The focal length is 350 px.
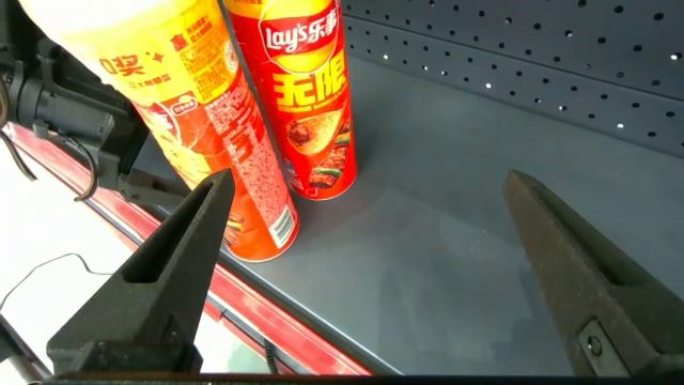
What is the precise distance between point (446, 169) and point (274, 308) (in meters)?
0.191

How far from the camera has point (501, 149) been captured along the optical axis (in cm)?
33.2

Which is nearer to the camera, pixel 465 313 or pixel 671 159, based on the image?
pixel 465 313

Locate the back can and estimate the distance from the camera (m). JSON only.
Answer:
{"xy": [305, 96], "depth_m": 0.213}

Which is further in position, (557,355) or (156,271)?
(557,355)

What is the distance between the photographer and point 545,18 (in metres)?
0.295

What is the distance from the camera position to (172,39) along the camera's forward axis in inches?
5.00

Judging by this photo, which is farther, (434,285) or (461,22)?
(461,22)

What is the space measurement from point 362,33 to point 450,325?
331 mm

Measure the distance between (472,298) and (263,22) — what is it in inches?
8.69

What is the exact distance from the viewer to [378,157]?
0.335 metres

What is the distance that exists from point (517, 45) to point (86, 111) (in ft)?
1.200

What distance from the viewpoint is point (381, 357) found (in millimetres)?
229

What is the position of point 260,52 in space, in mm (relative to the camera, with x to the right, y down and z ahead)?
(-43, -76, 191)

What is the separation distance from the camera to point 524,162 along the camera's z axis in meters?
0.321

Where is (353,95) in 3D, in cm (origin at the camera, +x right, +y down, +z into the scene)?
(1.5, -11.0, 39.5)

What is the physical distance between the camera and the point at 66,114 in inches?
10.06

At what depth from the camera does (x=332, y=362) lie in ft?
0.784
